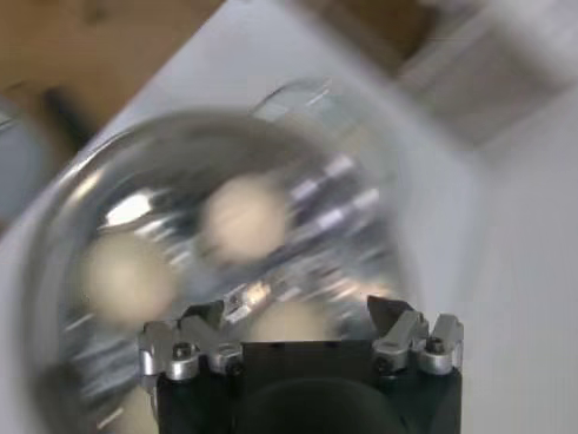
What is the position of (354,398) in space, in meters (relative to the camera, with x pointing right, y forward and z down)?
(0.021, 0.123, 0.058)

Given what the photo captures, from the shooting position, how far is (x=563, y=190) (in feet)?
2.037

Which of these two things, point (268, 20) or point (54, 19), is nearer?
point (268, 20)

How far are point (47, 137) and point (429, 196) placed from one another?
1129mm

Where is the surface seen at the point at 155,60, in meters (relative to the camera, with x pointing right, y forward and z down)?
(-0.485, 1.414, -0.567)

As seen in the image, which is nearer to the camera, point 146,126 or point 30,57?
point 146,126

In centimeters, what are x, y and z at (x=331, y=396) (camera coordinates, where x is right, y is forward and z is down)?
(1.4, 12.3, 5.8)

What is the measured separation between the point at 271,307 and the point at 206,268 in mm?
69

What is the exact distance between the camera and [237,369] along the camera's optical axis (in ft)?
0.471

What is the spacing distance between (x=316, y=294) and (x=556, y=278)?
413mm

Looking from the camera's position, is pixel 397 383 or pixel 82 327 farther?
pixel 82 327

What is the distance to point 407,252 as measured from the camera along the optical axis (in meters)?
0.633

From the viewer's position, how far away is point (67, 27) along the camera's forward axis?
4.335ft

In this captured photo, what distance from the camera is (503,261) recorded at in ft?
2.149

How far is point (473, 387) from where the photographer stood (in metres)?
0.561

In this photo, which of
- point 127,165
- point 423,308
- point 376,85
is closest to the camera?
point 127,165

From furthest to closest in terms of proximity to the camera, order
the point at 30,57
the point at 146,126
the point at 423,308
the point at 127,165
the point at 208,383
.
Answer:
the point at 30,57, the point at 423,308, the point at 127,165, the point at 146,126, the point at 208,383

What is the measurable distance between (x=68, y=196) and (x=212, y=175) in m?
0.141

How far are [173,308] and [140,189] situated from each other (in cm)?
10.6

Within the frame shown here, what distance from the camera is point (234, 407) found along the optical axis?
124mm

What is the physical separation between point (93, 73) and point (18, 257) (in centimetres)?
110.0

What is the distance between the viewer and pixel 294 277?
14.75 inches

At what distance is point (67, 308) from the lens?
0.948ft
